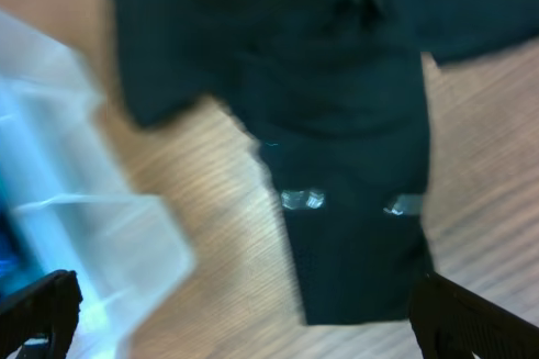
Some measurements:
- How far from the tips of my gripper is the black garment at <296, 38> (mm)? Number only.
= 170
